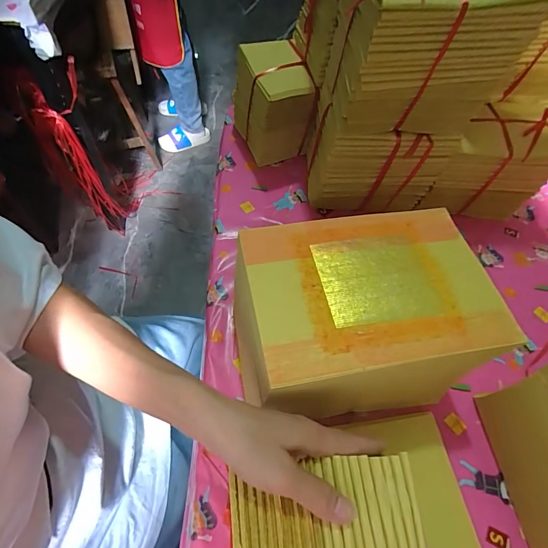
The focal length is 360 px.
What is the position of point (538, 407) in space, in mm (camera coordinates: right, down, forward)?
(252, 127, 365)

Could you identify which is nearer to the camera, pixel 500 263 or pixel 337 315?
pixel 337 315

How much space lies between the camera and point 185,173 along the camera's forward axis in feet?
5.09

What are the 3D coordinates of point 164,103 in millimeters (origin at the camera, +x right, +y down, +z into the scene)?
(-546, -845, 1700)

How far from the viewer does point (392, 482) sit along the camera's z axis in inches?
11.05

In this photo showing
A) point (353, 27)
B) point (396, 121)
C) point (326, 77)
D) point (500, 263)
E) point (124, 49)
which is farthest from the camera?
point (124, 49)

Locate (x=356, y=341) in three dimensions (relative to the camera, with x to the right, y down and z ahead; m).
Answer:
(0.070, 0.058, 0.317)

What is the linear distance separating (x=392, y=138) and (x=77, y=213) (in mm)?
1349

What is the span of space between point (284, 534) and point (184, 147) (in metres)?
1.61

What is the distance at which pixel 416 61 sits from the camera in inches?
13.86

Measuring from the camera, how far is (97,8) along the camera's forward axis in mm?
1078

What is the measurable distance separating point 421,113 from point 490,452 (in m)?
0.39

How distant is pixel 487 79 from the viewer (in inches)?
15.03

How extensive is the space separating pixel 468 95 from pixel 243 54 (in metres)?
0.32

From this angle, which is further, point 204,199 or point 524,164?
point 204,199

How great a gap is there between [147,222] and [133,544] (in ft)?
3.79

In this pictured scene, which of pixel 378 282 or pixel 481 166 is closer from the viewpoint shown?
pixel 378 282

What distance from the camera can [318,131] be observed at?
518mm

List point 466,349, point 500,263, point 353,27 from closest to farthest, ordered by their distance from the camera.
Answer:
point 466,349
point 353,27
point 500,263

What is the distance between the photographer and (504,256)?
568 mm

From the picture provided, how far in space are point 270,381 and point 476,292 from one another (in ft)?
0.71

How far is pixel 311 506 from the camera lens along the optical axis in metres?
0.25

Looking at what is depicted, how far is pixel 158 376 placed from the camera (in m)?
0.28
